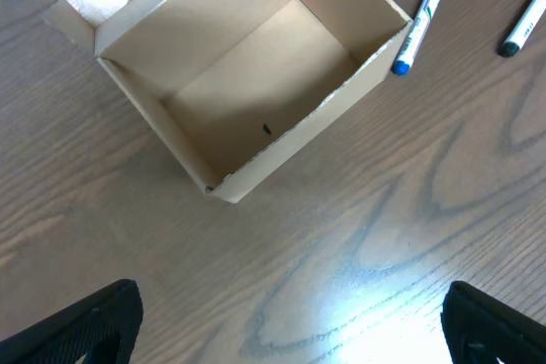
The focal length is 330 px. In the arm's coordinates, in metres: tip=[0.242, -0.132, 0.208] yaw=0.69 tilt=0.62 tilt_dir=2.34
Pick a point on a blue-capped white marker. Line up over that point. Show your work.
Blue-capped white marker: pixel (411, 47)
Spot straight below the gripper: (298, 256)
Offset right in the image: about 0.107 m
Offset up in the image: about 0.201 m
Image right, in the arm's axes = (cos(yaw), sin(yaw)) = (cos(0.69), sin(0.69)) = (0.771, 0.637)
Image up, in the arm's axes = (-sin(yaw), cos(yaw)) = (-0.637, 0.771)
Move = offset right * image right + offset up * image up = 0.107 * (0.771, 0.637) + 0.201 * (-0.637, 0.771) = (-0.046, 0.223) m
Goal = tip + move = (0.242, -0.132) + (-0.046, 0.223) = (0.196, 0.091) m
Distance to move = sqrt((-0.046)^2 + 0.223^2) = 0.228 m
Lined up before the move (within 0.02 m)? 0.228 >= 0.02, so no
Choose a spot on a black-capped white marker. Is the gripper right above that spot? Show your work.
Black-capped white marker: pixel (514, 43)
Spot straight below the gripper: (298, 256)
Offset right in the image: about 0.205 m
Offset up in the image: about 0.203 m
Image right, in the arm's axes = (cos(yaw), sin(yaw)) = (cos(0.69), sin(0.69)) = (0.771, 0.637)
Image up, in the arm's axes = (-sin(yaw), cos(yaw)) = (-0.637, 0.771)
Move = offset right * image right + offset up * image up = 0.205 * (0.771, 0.637) + 0.203 * (-0.637, 0.771) = (0.029, 0.287) m
Goal = tip + move = (0.242, -0.132) + (0.029, 0.287) = (0.271, 0.155) m
Distance to move = sqrt(0.029^2 + 0.287^2) = 0.288 m
Lined up (within 0.02 m)? 0.288 >= 0.02, so no
